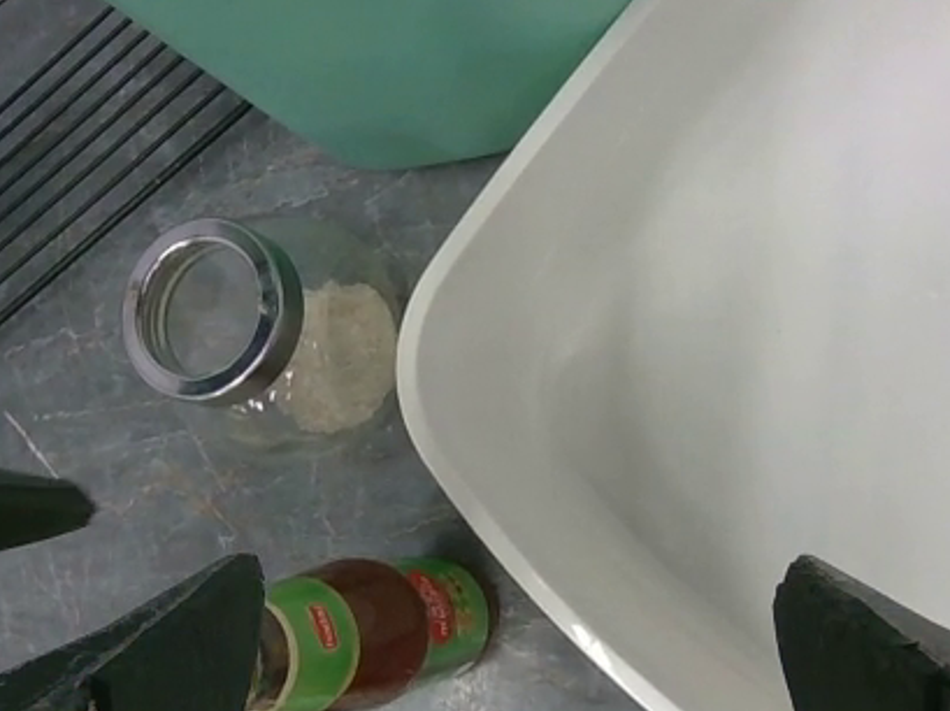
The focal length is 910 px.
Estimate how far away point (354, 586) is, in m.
0.29
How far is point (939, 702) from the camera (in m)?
0.09
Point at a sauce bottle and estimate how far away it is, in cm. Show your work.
Location: (358, 630)
Opposite edges: (362, 560), (374, 706)
Size in pixels = √((374 - 362)² + (706 - 560)²) = 146 px
True size ≈ 4.9 cm
Distance = focal length × true size / size in pixels = 910 × 4.9 / 146 = 30.5 cm
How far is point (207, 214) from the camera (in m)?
0.46
